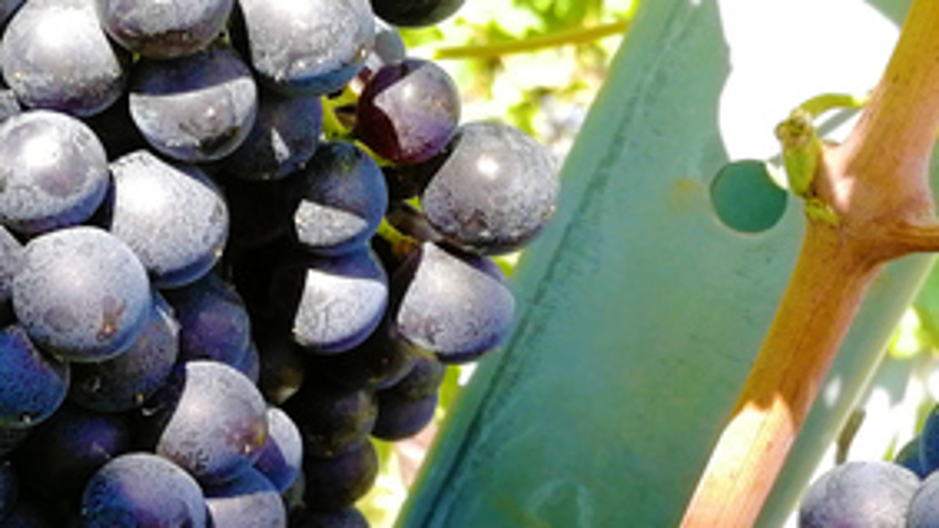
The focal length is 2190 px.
**gripper aperture needed for the grape stem near (522,44)? Tell me briefly.**
The grape stem near (522,44) measures 2 mm across.

